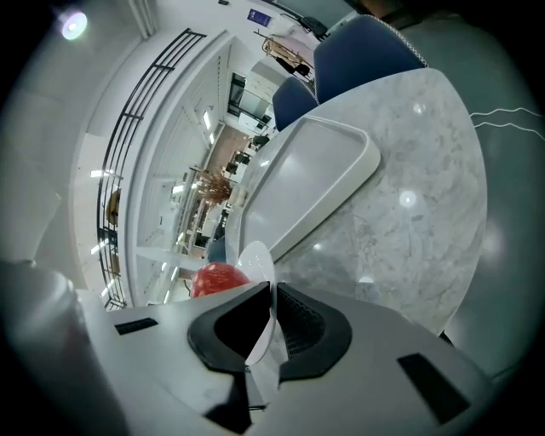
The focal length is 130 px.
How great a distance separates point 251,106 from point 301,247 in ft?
21.043

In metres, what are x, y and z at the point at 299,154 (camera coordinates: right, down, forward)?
(0.058, -0.151, 0.268)

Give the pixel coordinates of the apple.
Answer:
(217, 278)

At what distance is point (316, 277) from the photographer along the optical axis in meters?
0.159

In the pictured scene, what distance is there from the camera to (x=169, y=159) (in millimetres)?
2769

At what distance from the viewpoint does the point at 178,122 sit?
2.292 metres

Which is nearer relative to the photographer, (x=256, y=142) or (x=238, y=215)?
(x=238, y=215)

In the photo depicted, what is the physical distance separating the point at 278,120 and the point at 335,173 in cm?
83.8

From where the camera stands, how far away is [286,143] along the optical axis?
32.3 centimetres

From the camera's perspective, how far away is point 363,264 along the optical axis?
11.4cm

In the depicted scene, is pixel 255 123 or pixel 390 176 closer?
pixel 390 176

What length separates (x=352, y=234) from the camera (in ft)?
0.437

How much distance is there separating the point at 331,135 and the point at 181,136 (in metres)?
4.450

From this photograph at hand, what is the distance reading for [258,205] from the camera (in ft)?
1.320

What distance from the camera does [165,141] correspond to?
2.210m

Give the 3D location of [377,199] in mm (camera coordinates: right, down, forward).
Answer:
(112, -24, 117)

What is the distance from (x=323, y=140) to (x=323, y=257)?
0.204 meters

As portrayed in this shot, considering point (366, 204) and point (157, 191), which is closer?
point (366, 204)
